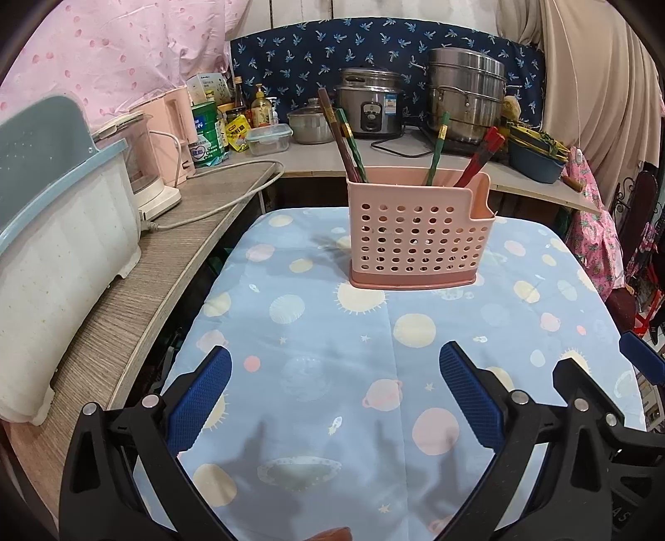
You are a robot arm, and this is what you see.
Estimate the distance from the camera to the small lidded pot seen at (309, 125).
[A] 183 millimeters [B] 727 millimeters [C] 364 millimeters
B

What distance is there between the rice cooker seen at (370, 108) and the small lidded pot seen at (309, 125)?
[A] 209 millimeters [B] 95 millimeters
A

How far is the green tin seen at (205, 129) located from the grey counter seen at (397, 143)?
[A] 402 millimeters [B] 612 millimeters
B

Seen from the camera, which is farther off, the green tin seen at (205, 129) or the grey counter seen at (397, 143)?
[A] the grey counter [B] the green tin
A

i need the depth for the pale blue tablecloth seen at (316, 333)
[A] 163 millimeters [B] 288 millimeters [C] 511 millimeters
B

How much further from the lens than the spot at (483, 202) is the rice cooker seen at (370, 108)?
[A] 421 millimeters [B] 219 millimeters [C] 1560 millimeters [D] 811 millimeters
A

